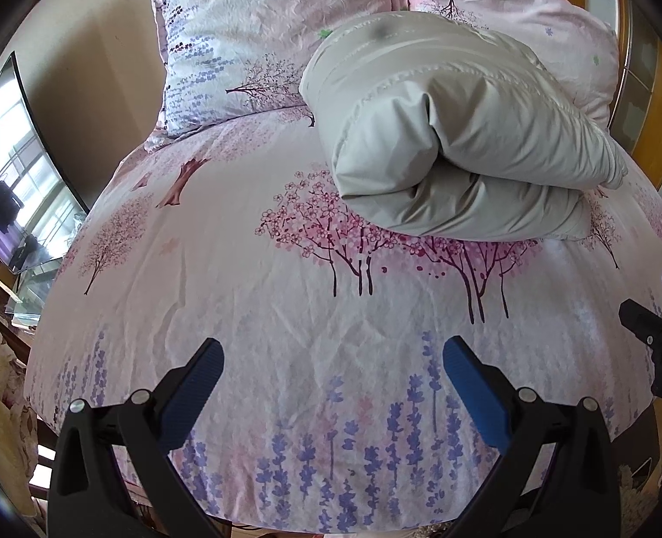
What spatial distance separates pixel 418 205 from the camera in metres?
0.124

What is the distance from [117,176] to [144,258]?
0.292 meters

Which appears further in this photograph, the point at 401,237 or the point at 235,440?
the point at 401,237

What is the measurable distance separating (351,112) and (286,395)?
0.498ft

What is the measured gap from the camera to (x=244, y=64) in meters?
0.312

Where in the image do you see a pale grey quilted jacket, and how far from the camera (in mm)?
(456, 128), 87 mm

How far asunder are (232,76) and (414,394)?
47.0cm

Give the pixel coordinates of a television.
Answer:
(21, 171)

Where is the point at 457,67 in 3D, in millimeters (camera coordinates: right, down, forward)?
(56, -90, 84)

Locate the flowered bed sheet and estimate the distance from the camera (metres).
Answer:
(249, 288), 0.185 metres

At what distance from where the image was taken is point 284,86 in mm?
341

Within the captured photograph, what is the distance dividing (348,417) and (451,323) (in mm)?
84

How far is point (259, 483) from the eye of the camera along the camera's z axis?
108mm

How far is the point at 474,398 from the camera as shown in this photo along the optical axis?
7.8cm

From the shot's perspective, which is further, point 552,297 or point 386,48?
point 552,297

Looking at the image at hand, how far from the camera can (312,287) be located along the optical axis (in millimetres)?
179

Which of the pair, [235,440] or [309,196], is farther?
[309,196]

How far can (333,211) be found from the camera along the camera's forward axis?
221 millimetres

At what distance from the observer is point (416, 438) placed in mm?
117

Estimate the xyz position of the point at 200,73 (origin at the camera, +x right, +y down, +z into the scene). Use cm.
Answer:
(-22.1, -32.8, 31.7)
